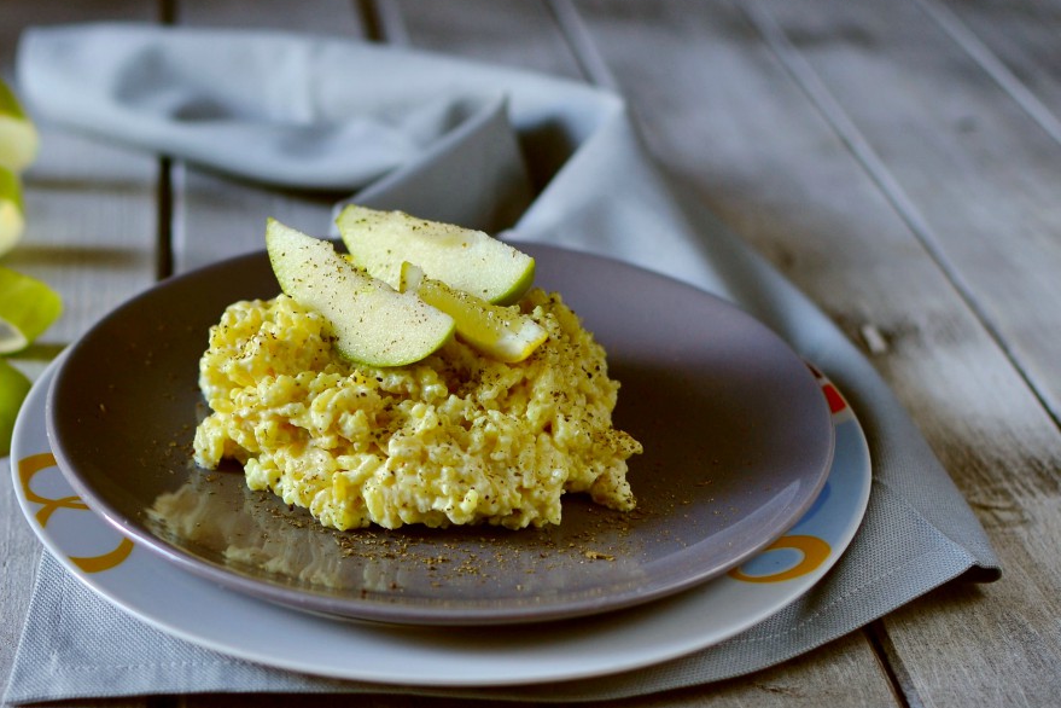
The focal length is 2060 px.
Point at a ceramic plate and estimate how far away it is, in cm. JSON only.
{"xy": [439, 648], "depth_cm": 53.0}
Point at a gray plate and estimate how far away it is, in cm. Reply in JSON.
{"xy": [476, 575], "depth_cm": 54.4}
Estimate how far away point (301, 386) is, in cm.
57.7
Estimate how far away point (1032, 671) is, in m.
0.55
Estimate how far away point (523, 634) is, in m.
0.53
